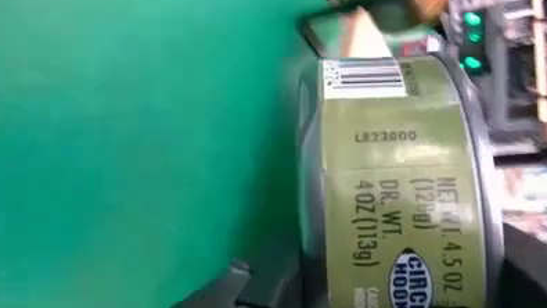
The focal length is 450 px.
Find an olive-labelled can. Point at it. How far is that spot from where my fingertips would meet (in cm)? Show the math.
Where the fingertips would meet: at (380, 226), depth ≈ 10.9 cm
Olive-labelled can: at (400, 233), depth ≈ 7.7 cm
Ahead = object depth - fingertip depth = 7.7 - 10.9 = -3.2 cm
Right of the fingertips ≈ 0.0 cm
Down from the fingertips ≈ -0.4 cm
Distance = √(ahead² + right² + down²) = √((-3.2)² + 0.0² + (-0.4)²) = 3.2 cm
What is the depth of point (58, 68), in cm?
15.0
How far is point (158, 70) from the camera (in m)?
0.188
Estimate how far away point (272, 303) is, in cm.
6.5
